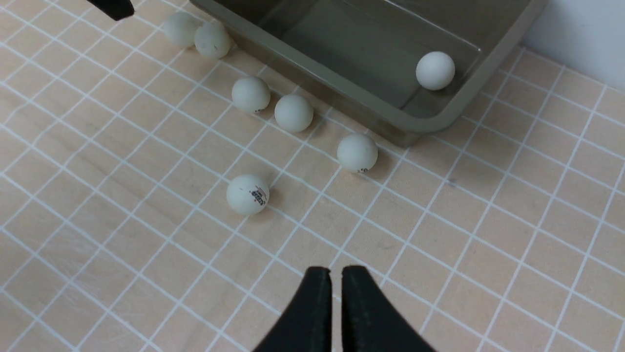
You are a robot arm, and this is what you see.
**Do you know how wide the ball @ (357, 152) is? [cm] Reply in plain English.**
Measured across, the ball @ (357, 152) comes to 3.9 centimetres.

